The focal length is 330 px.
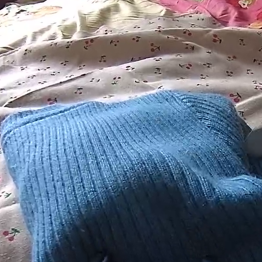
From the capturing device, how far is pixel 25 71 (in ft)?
1.616

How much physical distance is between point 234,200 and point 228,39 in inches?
15.59

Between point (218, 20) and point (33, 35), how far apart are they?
375 millimetres

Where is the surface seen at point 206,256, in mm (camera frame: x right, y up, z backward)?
(31, -52, -129)

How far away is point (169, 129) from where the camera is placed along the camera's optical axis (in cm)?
23.0

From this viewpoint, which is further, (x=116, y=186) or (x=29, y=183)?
(x=29, y=183)

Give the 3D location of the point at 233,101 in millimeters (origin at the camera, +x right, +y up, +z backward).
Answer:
(107, 33, -341)

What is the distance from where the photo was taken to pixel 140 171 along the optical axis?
160 mm

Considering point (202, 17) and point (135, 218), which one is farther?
point (202, 17)

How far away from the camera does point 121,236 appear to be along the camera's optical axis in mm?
142

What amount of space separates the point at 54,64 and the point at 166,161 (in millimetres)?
384

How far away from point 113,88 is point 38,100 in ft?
0.307

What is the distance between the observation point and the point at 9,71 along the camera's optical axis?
506 mm

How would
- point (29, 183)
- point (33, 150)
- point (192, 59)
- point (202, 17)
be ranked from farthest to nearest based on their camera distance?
point (202, 17) > point (192, 59) > point (33, 150) > point (29, 183)

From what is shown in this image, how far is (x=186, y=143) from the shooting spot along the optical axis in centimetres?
20.8

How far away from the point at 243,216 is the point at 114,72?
0.321 m

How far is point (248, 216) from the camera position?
0.138 metres

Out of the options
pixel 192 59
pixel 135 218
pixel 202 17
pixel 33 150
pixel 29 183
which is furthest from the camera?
pixel 202 17

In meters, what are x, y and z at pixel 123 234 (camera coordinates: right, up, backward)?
(-0.004, -0.046, -0.142)

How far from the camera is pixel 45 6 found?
0.909 meters

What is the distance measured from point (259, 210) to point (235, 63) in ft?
1.185

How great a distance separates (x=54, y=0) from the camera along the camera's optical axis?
98.1 cm
